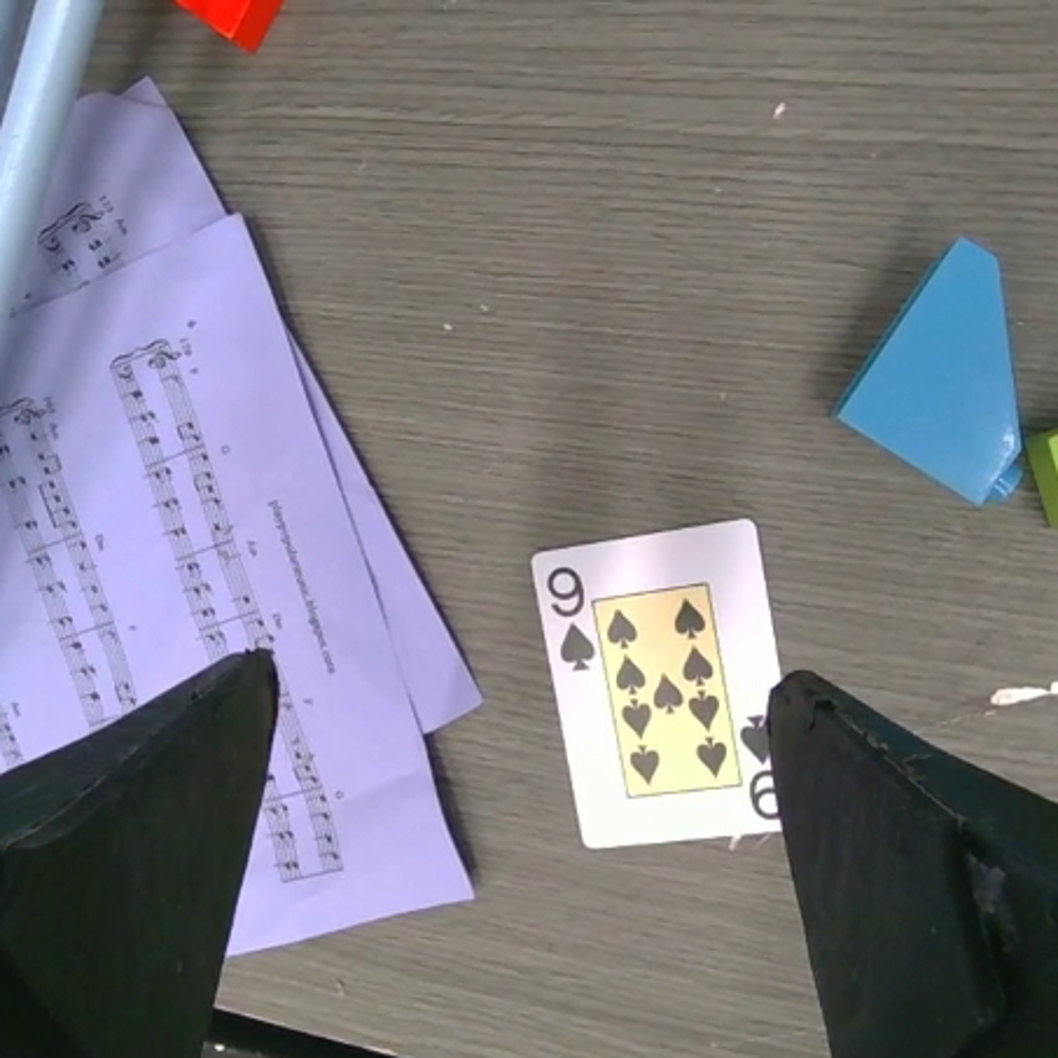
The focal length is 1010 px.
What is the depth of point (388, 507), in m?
0.295
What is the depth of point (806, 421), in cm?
26.6
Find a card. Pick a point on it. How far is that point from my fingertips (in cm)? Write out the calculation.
Where the fingertips would meet: pixel (515, 677), depth ≈ 14.9 cm
Card: pixel (650, 601), depth ≈ 28.1 cm
Forward = object depth - fingertip depth = 28.1 - 14.9 = 13.2 cm
Right of the fingertips ≈ 3.5 cm
Down from the fingertips ≈ -0.6 cm
Total distance = √(forward² + right² + down²) = √(13.2² + 3.5² + (-0.6)²) = 13.7 cm
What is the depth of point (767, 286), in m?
0.263
